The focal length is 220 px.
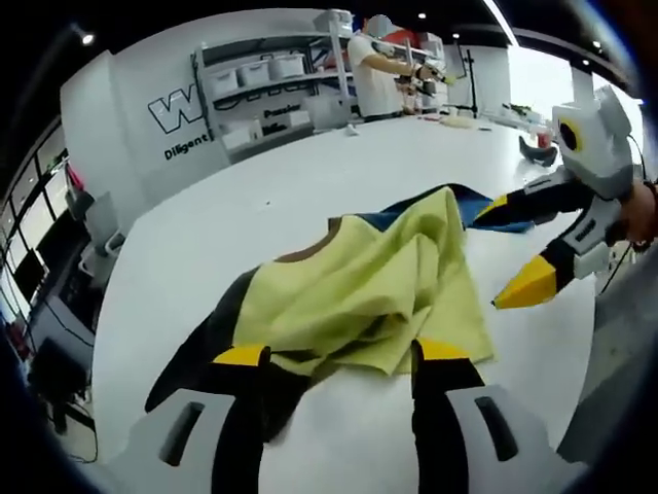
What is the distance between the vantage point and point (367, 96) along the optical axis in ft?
3.900

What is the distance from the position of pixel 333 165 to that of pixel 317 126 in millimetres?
1698

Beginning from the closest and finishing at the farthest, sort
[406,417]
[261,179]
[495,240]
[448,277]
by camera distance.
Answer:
[406,417]
[448,277]
[495,240]
[261,179]

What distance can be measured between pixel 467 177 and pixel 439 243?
0.321 meters

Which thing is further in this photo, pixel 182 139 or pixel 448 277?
pixel 182 139

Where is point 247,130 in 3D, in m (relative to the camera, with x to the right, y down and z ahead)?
(-0.819, -1.106, 1.737)

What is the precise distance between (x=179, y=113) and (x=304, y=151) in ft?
6.815

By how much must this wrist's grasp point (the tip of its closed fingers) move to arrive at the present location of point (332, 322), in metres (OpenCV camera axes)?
(0.002, 0.002, 0.022)

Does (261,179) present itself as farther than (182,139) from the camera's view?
No

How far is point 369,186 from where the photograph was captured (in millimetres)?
426

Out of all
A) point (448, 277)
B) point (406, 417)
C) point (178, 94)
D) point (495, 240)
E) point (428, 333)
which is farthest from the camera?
point (178, 94)

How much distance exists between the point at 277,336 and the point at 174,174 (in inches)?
41.18

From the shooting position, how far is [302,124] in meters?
2.069

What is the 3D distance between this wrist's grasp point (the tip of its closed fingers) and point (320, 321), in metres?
0.024

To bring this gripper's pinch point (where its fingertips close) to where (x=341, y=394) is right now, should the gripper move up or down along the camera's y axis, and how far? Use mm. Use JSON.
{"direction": "down", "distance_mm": 68}

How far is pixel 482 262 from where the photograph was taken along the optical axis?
22.1cm

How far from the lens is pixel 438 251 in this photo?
0.681 feet

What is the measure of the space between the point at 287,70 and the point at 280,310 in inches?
89.69

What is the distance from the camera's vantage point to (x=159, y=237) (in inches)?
17.37

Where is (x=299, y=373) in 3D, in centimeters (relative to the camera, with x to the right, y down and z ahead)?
(-2.7, 10.0, 15.1)

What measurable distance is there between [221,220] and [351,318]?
39.2cm

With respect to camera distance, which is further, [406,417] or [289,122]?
[289,122]

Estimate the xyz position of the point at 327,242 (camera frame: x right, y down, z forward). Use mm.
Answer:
(-7, -5, 246)

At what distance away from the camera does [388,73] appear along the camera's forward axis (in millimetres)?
1073

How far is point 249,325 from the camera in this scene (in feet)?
0.573

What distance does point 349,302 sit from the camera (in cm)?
14.5

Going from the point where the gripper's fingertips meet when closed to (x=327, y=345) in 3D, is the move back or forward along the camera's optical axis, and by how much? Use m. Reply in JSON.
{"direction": "forward", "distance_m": 0.031}
